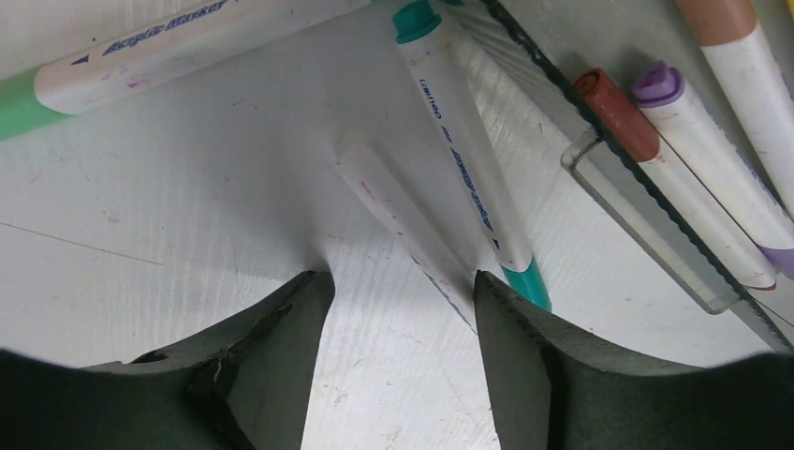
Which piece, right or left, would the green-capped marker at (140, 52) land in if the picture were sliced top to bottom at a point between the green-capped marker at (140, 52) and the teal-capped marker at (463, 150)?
left

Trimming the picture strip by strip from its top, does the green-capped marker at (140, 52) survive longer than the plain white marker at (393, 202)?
no

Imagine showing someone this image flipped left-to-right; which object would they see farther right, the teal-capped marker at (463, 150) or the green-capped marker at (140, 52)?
the green-capped marker

